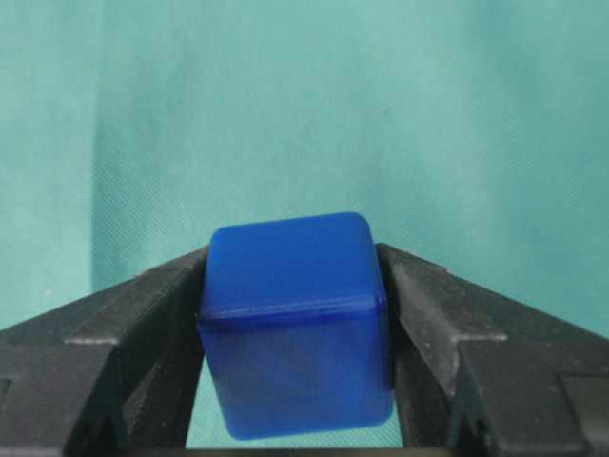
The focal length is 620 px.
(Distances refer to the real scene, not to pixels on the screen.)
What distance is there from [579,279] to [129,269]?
0.578 feet

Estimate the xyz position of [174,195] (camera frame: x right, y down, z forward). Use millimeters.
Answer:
(-50, -17, 250)

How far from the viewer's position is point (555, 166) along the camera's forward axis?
24.9cm

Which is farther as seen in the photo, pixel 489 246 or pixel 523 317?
pixel 489 246

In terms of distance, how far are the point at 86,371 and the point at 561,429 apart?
0.06m

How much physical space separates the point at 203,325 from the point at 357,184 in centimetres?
14.1

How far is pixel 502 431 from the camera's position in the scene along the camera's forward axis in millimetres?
78

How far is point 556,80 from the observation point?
25.6 centimetres

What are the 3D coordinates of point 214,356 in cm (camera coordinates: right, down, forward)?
(-1.7, 2.4, 12.3)

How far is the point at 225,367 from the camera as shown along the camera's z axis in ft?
0.41

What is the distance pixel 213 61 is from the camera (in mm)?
262

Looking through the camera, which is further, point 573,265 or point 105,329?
point 573,265

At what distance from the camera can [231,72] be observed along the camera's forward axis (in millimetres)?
260

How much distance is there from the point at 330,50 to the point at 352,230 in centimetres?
14.4

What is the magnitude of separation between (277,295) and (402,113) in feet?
0.51

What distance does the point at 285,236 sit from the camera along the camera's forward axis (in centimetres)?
13.8

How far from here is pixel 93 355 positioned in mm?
86

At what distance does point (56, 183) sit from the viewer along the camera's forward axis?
25.4cm

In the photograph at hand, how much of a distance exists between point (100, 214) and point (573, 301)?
190mm

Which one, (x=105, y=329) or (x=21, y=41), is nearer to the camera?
(x=105, y=329)

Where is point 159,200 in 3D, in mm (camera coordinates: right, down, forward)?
(-56, -15, 250)
